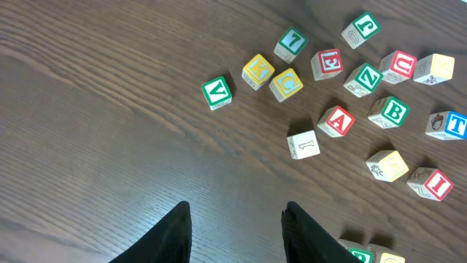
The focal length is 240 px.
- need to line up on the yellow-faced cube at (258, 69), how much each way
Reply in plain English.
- Needs 3.0cm right and 1.1cm up to point at the yellow-faced cube at (258, 69).
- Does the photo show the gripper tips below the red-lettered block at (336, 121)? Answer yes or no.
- Yes.
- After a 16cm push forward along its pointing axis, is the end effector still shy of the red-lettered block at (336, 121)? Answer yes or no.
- yes
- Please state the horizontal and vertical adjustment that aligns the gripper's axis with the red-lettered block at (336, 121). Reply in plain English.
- The in-plane displacement from the gripper axis to the red-lettered block at (336, 121) amounts to 12.8cm right and 4.8cm down.
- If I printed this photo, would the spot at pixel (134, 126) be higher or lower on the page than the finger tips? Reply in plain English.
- In the photo, the spot at pixel (134, 126) appears higher than the finger tips.
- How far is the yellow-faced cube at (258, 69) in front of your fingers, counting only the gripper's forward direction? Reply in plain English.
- It's 23.3cm.
